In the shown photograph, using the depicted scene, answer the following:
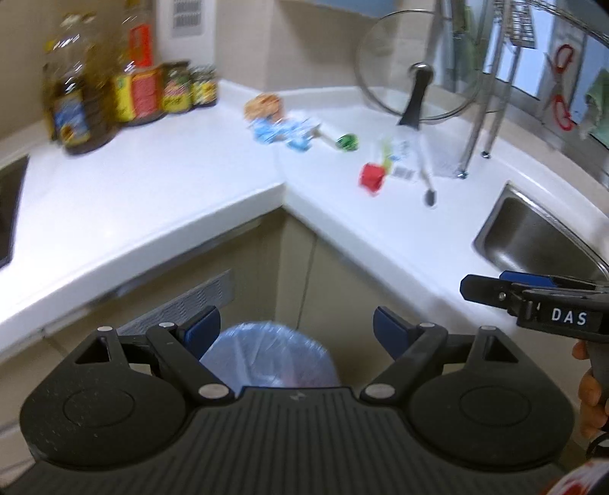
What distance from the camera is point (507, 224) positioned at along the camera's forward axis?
533 millimetres

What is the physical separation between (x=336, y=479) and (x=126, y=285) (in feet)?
1.07

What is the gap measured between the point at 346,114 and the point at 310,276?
42.5 cm

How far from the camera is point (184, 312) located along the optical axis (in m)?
0.41

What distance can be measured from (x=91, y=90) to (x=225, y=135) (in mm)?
284

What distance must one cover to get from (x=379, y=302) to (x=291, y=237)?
178mm

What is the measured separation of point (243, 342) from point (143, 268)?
0.25 meters

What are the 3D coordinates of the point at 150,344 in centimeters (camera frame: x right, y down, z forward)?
(-5.0, 3.5, 8.4)

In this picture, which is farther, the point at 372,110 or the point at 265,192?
the point at 372,110

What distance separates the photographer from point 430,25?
56.4 centimetres

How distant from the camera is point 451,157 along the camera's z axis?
543 millimetres

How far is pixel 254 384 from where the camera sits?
540mm

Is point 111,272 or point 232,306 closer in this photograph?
point 111,272

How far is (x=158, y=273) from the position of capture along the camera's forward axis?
1.060 ft

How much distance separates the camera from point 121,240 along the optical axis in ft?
0.88

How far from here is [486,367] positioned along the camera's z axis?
0.198ft

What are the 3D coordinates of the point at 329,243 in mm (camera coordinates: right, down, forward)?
(43, 1, 386)

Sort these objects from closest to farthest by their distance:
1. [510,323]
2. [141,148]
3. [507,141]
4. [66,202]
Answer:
[510,323], [66,202], [141,148], [507,141]

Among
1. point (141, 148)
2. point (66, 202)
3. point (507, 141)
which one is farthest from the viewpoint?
point (507, 141)

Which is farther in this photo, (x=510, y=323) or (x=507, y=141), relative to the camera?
(x=507, y=141)

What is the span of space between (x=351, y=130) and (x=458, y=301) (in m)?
0.43

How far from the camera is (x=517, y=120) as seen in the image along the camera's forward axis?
560 millimetres

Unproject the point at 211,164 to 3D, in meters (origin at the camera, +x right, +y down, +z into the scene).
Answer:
(-0.128, -0.115, 0.397)
